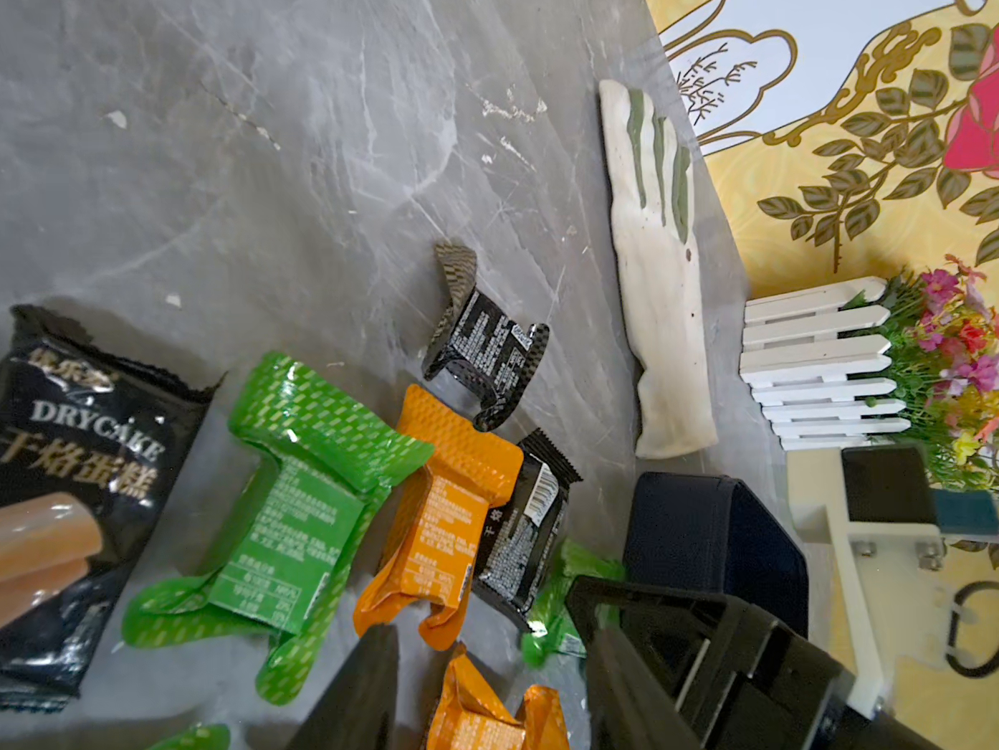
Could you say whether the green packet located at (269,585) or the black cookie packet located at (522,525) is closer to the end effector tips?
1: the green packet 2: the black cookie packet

1

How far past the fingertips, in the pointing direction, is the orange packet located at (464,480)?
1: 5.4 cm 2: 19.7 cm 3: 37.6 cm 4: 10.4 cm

4

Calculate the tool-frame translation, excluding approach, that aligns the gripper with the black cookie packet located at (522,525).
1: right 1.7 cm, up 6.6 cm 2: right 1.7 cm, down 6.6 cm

2

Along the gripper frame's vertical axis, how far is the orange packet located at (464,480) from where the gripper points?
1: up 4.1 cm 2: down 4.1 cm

2

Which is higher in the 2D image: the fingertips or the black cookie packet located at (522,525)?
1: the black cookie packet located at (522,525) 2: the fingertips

1

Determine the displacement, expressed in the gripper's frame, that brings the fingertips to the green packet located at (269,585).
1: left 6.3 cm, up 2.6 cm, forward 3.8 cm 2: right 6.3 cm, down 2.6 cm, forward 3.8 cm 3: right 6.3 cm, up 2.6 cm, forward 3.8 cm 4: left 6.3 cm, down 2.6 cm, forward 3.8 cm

4

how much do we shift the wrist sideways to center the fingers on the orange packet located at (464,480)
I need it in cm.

Left 0.8 cm.

